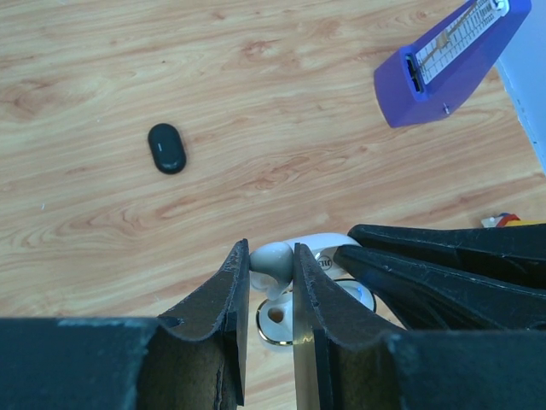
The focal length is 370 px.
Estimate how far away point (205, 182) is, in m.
0.47
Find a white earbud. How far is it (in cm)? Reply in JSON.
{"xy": [266, 265], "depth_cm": 14.5}
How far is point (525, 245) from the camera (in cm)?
12.4
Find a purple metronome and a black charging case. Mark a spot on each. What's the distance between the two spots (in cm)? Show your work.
Purple metronome: at (455, 64), depth ~ 41.9 cm
Black charging case: at (165, 148), depth ~ 45.1 cm
Gap in the image plane ~ 35.2 cm
Depth gap = 45.1 - 41.9 = 3.2 cm
Distance = sqrt(gap in the image plane**2 + depth gap**2) = sqrt(35.2**2 + 3.2**2) = 35.3 cm
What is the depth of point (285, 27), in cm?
53.6
